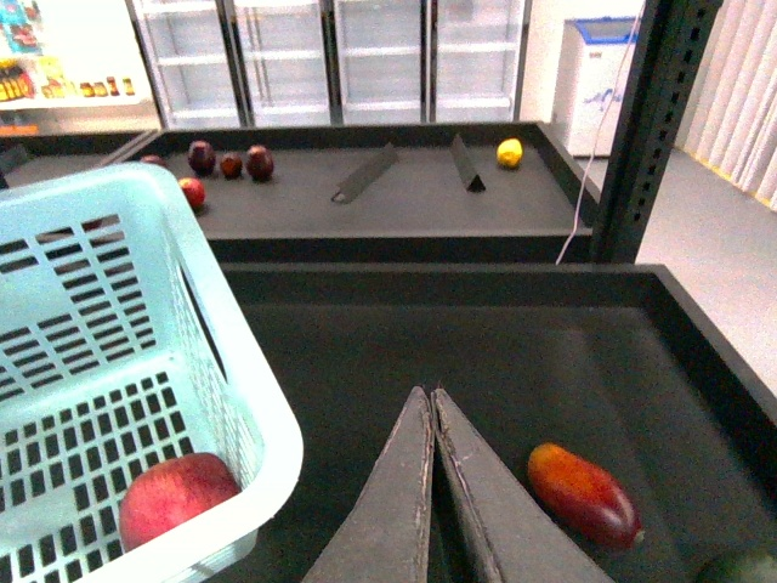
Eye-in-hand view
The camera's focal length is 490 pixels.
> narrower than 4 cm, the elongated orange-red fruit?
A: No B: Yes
A: No
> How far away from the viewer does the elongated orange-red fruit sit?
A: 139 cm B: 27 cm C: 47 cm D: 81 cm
C: 47 cm
